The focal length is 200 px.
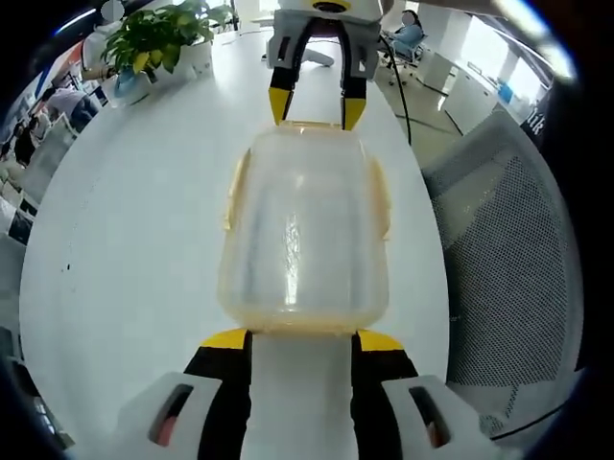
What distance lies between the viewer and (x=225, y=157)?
253 mm

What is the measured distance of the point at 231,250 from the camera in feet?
0.624

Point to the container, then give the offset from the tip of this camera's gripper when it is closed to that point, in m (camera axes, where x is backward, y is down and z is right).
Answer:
[304,230], offset (-0.076, -0.057, 0.003)

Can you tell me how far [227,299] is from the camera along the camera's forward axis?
17.3 cm

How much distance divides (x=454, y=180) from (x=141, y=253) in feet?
1.420

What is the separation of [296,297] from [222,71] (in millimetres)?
629

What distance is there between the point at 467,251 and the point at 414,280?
10.8 cm

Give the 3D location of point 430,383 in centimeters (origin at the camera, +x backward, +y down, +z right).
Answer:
(-4.9, 5.4, 4.6)

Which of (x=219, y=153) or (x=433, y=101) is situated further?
(x=433, y=101)

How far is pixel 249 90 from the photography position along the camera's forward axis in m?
0.339

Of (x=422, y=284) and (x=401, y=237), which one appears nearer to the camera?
(x=422, y=284)

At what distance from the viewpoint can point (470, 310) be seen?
18.9 cm

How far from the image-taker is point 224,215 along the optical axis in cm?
21.7

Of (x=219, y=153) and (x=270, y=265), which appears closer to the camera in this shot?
(x=270, y=265)

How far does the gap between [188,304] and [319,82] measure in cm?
48.1

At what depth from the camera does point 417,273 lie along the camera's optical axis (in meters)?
0.200

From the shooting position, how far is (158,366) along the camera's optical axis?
0.144 meters

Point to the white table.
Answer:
(125, 221)

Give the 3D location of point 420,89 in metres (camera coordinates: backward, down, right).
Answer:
(-2.215, -2.382, 1.872)
